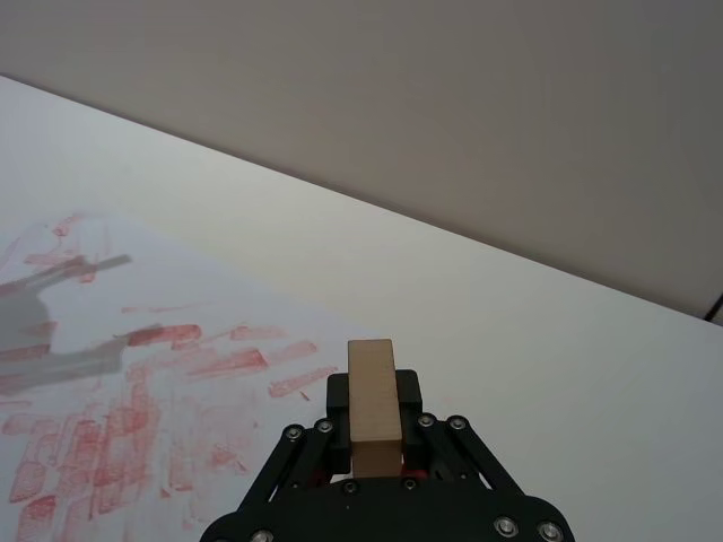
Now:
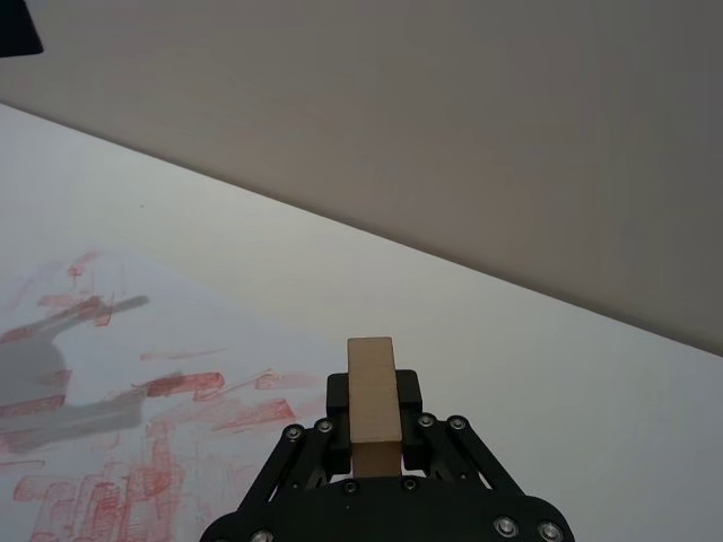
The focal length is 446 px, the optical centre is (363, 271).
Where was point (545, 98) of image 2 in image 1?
[516, 58]
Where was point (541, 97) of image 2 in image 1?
[513, 57]
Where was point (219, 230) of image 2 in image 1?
[202, 194]
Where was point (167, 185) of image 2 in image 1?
[153, 150]
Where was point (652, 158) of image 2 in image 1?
[619, 118]
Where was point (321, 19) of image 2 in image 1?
out of view
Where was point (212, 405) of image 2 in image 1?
[189, 354]
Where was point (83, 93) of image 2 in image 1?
[67, 58]
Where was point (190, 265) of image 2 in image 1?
[172, 227]
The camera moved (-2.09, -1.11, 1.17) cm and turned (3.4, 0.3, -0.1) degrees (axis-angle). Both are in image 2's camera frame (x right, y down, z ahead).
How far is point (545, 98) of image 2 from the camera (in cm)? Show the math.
Match in image 1: (516, 58)
Lens distortion: small
With the camera's turn undone = (516, 58) rotated by (-3.4, -0.3, 0.1) degrees = (510, 90)
Parallax in x = 510 - 545 = -35 px
Pixels from centre = 510 - 363 = 147 px
Depth = (focal length * move right - pixels from centre * move ahead) / parallax = (446 * (-2.09) - 147 * 1.17) / (-35) = (-932.14 - 171.99) / (-35) = -1104.13 / (-35) = 31.5 cm
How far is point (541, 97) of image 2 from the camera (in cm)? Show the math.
Match in image 1: (513, 57)
Lens distortion: small
With the camera's turn undone = (513, 57) rotated by (-3.4, -0.3, 0.1) degrees = (507, 89)
Parallax in x = 507 - 541 = -34 px
Pixels from centre = 507 - 363 = 144 px
Depth = (focal length * move right - pixels from centre * move ahead) / parallax = (446 * (-2.09) - 144 * 1.17) / (-34) = (-932.14 - 168.48) / (-34) = -1100.62 / (-34) = 32.4 cm
